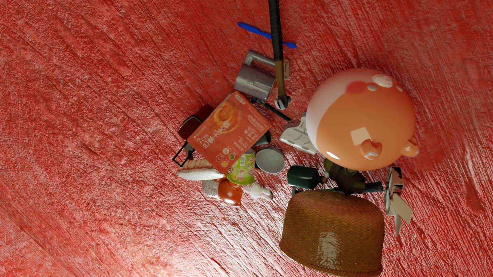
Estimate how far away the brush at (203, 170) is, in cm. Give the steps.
Edge pixels: (180, 177), (223, 174)
True size across the line of sight: about 15.8 cm
Size in pixels = sqrt((223 - 180)^2 + (177 - 174)^2) = 43 px
Focal length: about 350 px
Distance = focal length * true size / size in pixels = 350 * 15.8 / 43 = 128.6 cm
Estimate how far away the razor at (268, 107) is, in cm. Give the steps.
Edge pixels: (251, 98), (290, 119)
True size across the line of sight: about 14.2 cm
Size in pixels = sqrt((290 - 251)^2 + (119 - 98)^2) = 44 px
Distance = focal length * true size / size in pixels = 350 * 14.2 / 44 = 113.0 cm
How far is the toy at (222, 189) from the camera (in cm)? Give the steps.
Edge pixels: (202, 181), (242, 195)
True size across the line of sight: about 16.4 cm
Size in pixels = sqrt((242 - 202)^2 + (195 - 181)^2) = 42 px
Distance = focal length * true size / size in pixels = 350 * 16.4 / 42 = 136.7 cm
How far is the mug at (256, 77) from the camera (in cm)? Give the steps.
Edge pixels: (265, 56), (249, 94)
True size across the line of sight: about 12.4 cm
Size in pixels = sqrt((265 - 249)^2 + (94 - 56)^2) = 41 px
Distance = focal length * true size / size in pixels = 350 * 12.4 / 41 = 105.9 cm
